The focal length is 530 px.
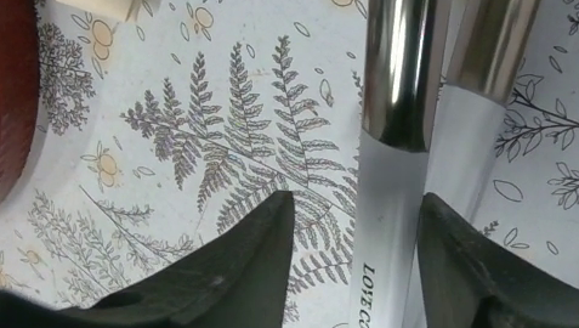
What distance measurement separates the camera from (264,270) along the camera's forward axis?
10.1cm

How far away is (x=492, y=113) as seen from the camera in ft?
0.506

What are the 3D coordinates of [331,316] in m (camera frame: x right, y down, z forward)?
(0.018, 0.062, 0.217)

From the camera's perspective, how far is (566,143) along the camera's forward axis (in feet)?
0.486

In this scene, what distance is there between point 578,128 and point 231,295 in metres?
0.118

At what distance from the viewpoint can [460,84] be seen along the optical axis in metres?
0.155

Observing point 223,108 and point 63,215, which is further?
point 63,215

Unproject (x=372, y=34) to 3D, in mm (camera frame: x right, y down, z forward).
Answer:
(18, -29, 113)

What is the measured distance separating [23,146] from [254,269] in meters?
0.206

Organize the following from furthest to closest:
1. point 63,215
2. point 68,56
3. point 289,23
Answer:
1. point 63,215
2. point 68,56
3. point 289,23

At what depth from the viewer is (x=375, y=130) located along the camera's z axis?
12.4cm

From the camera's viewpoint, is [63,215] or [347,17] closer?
[347,17]

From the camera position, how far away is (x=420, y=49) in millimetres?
108

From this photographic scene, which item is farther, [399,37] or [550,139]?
[550,139]

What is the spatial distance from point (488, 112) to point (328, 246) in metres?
0.083

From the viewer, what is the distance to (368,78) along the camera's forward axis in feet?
0.390

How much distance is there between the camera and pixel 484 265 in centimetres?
8.8

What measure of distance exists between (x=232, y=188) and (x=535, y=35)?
129 mm

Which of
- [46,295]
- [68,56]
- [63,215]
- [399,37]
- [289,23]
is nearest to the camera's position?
[399,37]

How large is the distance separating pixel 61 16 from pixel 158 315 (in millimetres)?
199

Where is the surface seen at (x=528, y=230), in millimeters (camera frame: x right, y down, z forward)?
(78, 22, 164)

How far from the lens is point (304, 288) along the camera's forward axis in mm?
219
